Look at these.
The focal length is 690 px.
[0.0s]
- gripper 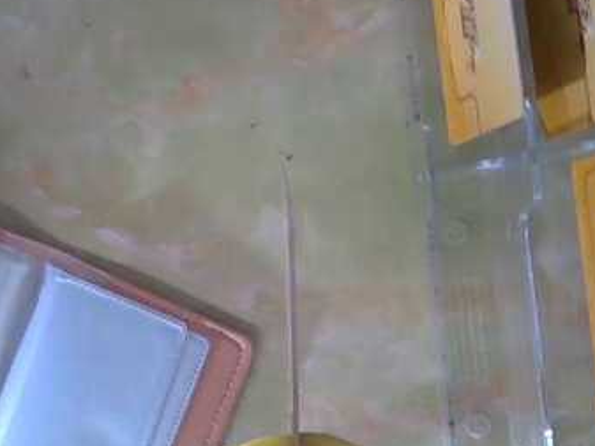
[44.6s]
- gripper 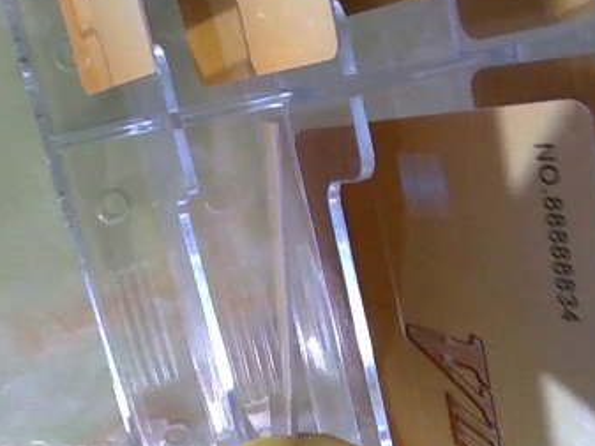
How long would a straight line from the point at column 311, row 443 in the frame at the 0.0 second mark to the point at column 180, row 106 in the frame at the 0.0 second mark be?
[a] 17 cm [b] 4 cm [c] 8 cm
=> [a] 17 cm
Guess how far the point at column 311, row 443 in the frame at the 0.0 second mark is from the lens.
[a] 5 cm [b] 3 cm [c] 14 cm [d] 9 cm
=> [d] 9 cm
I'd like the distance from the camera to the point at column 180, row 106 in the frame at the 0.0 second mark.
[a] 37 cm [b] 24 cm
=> [b] 24 cm
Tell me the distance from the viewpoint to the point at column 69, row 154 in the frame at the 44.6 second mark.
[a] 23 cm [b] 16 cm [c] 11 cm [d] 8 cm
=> [b] 16 cm
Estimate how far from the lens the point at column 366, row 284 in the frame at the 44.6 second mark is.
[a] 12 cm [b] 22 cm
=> [a] 12 cm
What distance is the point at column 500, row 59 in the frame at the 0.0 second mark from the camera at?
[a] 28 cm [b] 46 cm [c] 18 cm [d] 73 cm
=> [c] 18 cm
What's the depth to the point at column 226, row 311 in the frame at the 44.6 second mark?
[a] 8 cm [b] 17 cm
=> [b] 17 cm
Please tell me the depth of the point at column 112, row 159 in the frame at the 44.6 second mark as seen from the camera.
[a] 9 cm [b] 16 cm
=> [b] 16 cm
